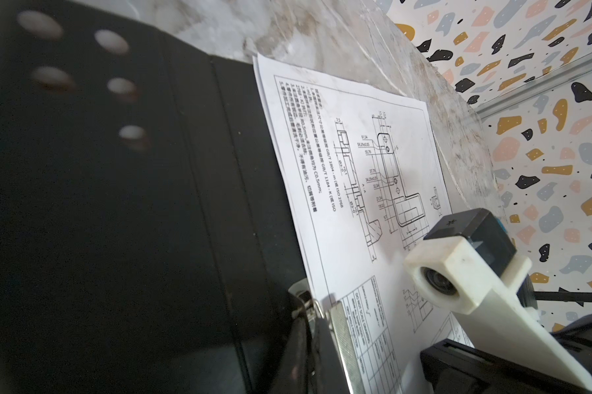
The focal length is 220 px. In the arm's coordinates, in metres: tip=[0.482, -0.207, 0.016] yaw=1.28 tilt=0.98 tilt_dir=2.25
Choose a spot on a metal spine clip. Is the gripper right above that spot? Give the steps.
Metal spine clip: at (337, 324)
Where the gripper would land: (302, 333)
Offset right in the picture: about 0.022 m
Offset up in the picture: about 0.001 m
Picture right, in the arm's axes = (cos(yaw), sin(yaw)) = (cos(1.28), sin(1.28)) = (0.287, 0.958)
Picture up, in the arm's axes = (-sin(yaw), cos(yaw)) = (-0.958, 0.287)
Move = offset right * picture right + offset up * picture up = 0.022 * (0.287, 0.958) + 0.001 * (-0.958, 0.287) = (0.005, 0.021) m
Target = tip + move = (0.482, -0.207) + (0.005, 0.021) = (0.487, -0.186) m
Length of the move = sqrt(0.005^2 + 0.021^2) = 0.022 m
Lined up (within 0.02 m)? 0.022 >= 0.02, so no
